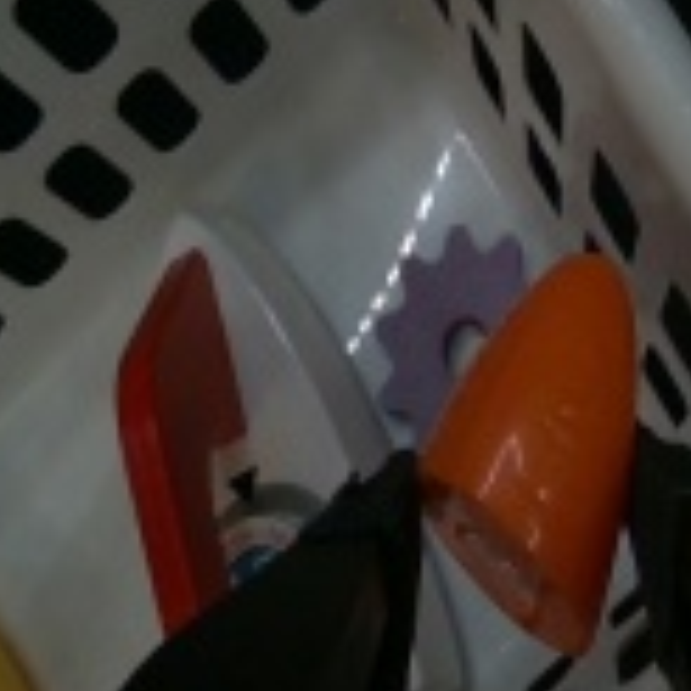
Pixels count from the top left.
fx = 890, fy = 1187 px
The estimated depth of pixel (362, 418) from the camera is 24.6 cm.
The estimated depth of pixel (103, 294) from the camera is 29.2 cm.
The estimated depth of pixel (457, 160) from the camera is 26.4 cm.
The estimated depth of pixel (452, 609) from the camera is 24.0 cm.
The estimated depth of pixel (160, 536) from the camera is 19.6 cm.
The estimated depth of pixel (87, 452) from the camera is 29.4 cm.
